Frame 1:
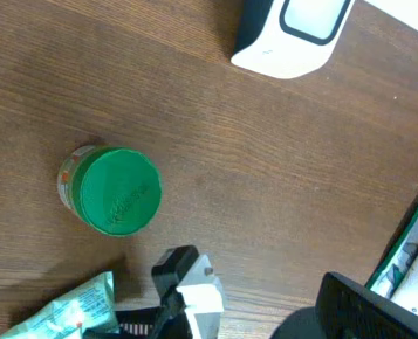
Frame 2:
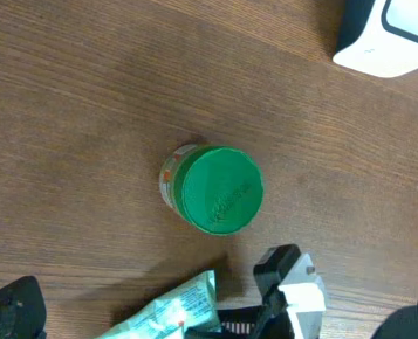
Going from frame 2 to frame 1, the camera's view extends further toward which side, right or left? right
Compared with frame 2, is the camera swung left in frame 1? no
